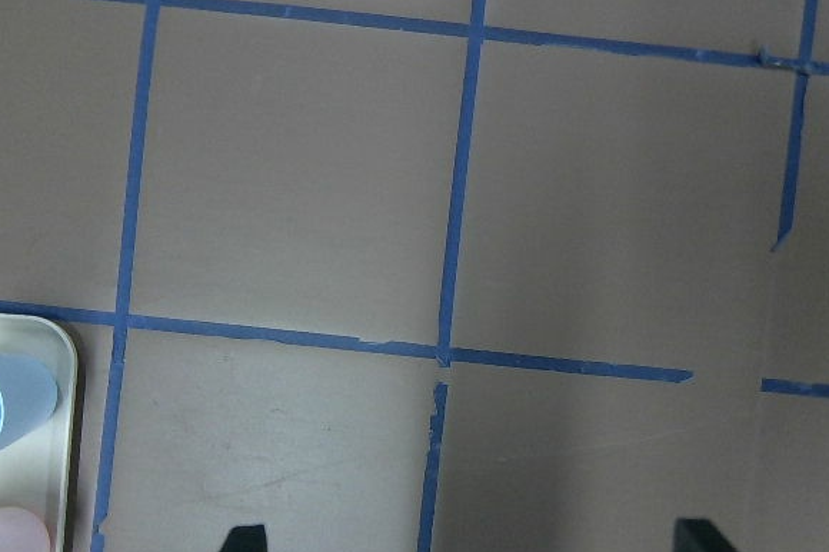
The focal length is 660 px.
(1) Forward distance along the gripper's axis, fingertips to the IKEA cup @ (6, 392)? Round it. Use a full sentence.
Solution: The approach depth from the fingertips to the IKEA cup @ (6, 392) is about 25 centimetres.
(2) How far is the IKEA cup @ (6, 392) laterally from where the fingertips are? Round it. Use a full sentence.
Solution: The horizontal offset in the image from the tool tip to the IKEA cup @ (6, 392) is 27 centimetres left.
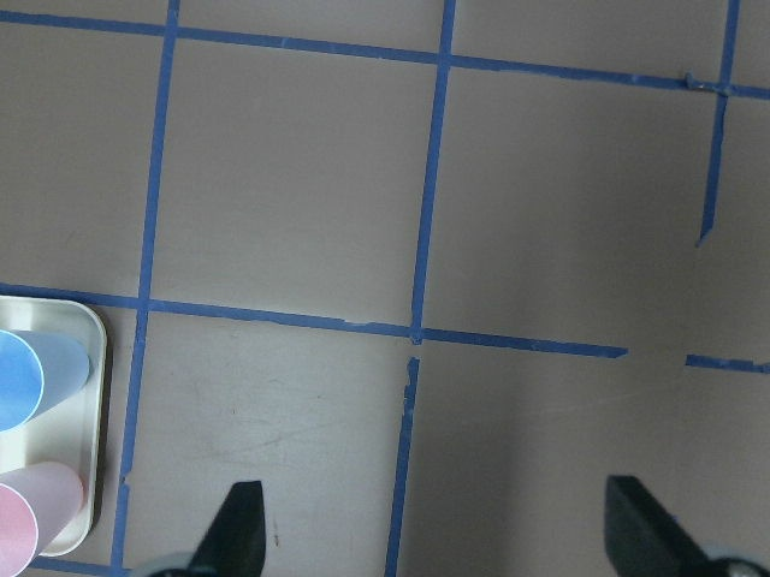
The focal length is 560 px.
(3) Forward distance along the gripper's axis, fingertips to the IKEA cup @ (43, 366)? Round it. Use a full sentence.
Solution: The approach depth from the fingertips to the IKEA cup @ (43, 366) is about 24 centimetres.
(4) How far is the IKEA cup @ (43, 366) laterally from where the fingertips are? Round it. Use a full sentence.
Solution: The horizontal offset in the image from the tool tip to the IKEA cup @ (43, 366) is 27 centimetres left.
